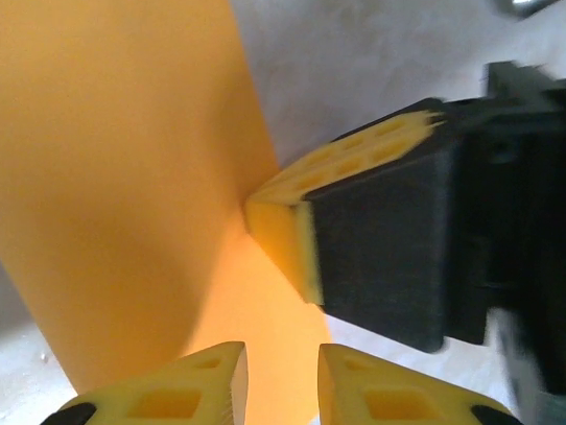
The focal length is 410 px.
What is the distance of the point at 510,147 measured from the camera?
0.293ft

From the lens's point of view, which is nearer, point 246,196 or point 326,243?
point 326,243

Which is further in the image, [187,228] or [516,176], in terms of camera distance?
[187,228]

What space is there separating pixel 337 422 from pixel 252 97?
0.334ft

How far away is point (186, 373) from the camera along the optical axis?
75 mm

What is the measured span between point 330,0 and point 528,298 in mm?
118

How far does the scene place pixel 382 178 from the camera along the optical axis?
94 mm

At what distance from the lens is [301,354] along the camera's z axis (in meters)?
0.162

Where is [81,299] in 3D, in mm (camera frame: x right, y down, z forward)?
(-56, 24, 114)

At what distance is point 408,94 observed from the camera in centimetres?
17.9

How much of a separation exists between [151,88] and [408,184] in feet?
0.251

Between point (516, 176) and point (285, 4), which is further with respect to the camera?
point (285, 4)

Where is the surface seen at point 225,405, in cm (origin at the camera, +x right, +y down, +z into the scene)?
(-0.9, 3.1, 6.5)

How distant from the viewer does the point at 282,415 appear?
0.526ft

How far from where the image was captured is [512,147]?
8.9 centimetres

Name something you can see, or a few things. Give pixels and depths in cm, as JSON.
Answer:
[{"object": "paper", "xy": [109, 168], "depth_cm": 11.4}]

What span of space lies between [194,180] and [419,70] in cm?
11.5

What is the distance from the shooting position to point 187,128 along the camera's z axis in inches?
4.92
